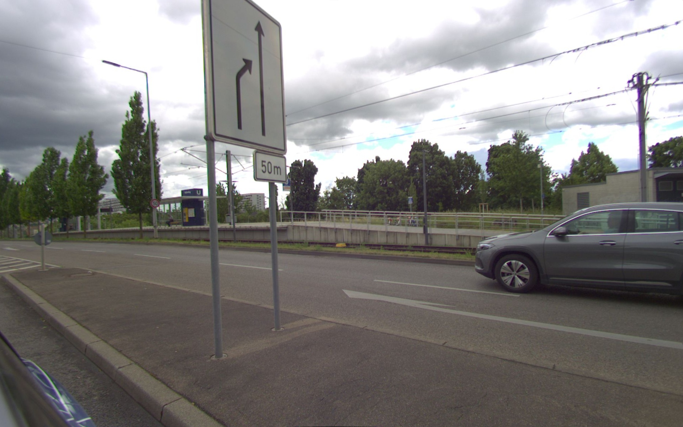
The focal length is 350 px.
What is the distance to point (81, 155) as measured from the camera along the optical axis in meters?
32.4

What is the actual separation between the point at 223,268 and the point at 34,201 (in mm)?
40055

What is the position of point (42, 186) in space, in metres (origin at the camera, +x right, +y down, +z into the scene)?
(-31.78, -2.66, 38.35)

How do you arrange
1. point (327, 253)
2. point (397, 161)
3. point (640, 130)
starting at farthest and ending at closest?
point (397, 161) > point (640, 130) > point (327, 253)

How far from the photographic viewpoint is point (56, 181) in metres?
35.6

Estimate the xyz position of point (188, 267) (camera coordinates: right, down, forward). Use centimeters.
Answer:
(-469, 169, 1121)

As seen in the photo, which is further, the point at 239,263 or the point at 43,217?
the point at 43,217

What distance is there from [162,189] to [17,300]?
852 inches

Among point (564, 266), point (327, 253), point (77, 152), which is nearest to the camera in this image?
point (564, 266)

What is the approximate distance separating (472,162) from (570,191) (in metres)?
17.4

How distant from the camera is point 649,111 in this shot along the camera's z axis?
661 inches

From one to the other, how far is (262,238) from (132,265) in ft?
45.7

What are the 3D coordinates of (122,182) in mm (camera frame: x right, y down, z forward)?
(-15101, -2083, 25040)

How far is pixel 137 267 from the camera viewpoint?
11417mm

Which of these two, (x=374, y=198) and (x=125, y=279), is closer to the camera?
(x=125, y=279)

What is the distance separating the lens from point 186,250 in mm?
17347

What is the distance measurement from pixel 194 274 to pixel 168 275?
2.25ft

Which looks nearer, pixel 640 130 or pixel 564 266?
pixel 564 266

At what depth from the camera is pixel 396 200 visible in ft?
141

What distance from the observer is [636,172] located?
23563 mm

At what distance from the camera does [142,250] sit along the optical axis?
1792 cm

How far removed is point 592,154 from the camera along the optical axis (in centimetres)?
4044

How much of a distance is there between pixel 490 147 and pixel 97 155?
141 feet
